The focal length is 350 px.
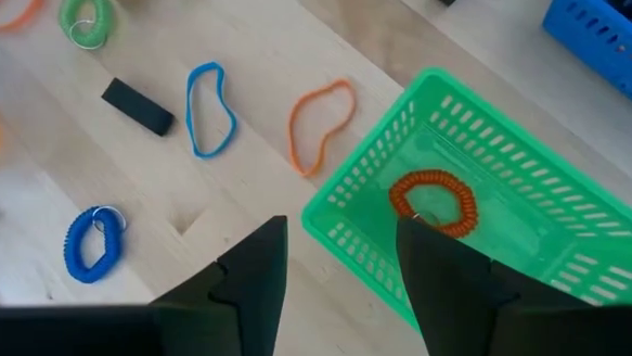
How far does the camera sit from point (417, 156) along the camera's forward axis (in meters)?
0.238

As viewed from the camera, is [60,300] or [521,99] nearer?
[521,99]

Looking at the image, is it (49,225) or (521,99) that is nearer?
(521,99)

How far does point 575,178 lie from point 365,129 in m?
0.124

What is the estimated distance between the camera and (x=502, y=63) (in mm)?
237

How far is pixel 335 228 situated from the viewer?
213mm

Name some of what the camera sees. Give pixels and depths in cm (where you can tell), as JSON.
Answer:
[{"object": "orange band", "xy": [321, 125]}, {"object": "orange coil", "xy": [433, 200], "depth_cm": 23.4}]

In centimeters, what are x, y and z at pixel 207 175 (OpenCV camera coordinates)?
(-8.1, -0.2, 26.2)

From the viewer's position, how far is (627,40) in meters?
0.181

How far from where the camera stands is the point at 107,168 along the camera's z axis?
27.5 centimetres

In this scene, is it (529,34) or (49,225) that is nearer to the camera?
(529,34)

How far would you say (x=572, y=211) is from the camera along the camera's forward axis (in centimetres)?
19.7

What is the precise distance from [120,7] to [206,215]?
0.188 metres

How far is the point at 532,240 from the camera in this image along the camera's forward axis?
0.734 ft

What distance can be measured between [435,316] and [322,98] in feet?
0.639

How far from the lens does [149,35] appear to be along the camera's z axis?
0.915 ft

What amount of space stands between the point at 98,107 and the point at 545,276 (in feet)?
1.133

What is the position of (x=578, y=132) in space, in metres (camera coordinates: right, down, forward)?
(0.170, -0.029, 0.226)
